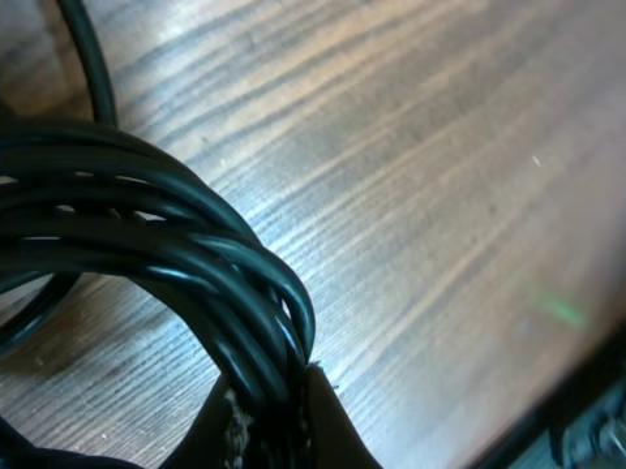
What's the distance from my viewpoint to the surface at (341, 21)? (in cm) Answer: Its depth is about 13.5 cm.
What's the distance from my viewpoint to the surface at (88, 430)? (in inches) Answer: That's 5.7 in.
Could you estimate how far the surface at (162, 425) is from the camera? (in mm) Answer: Depth: 163 mm.
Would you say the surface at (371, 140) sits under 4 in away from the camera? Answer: no
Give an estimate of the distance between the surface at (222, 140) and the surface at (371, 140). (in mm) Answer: approx 58 mm
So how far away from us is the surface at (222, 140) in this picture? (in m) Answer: The depth is 0.130 m.
